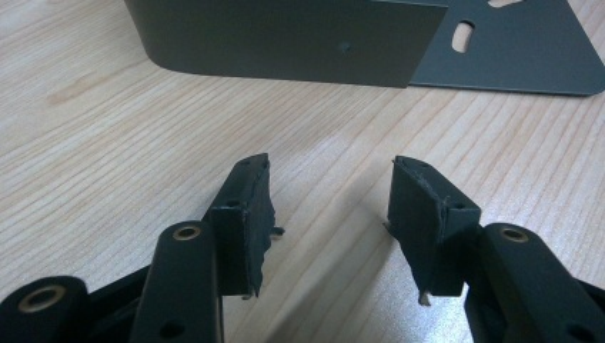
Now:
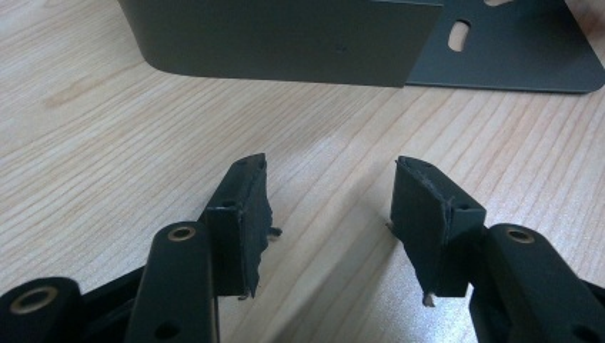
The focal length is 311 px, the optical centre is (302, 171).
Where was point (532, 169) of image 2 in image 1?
[534, 171]
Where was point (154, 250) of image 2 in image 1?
[160, 250]
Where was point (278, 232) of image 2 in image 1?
[281, 231]
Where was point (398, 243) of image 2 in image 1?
[396, 243]
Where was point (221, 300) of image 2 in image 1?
[226, 300]
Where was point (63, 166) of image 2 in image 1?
[67, 163]
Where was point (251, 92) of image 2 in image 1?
[255, 90]
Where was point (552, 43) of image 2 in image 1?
[556, 45]
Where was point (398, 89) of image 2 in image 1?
[402, 89]
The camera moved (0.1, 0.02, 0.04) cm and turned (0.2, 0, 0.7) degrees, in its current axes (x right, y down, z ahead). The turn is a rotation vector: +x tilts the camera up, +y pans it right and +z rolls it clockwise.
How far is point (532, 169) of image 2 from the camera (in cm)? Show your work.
Same point in image 1: (534, 171)
Lens distortion: small
Corrected for the turn = (534, 171) rotated by (-0.2, 0, -0.7) degrees = (534, 169)
Disparity in x = 534 − 532 = 2 px, too small to triangulate
Depth by eye ≈ 12.4 cm
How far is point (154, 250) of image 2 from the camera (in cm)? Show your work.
Same point in image 1: (160, 250)
Lens distortion: small
Corrected for the turn = (160, 250) rotated by (-0.2, 0, -0.7) degrees = (161, 253)
Disparity in x = 161 − 154 = 7 px, too small to triangulate
Depth by eye ≈ 6.2 cm
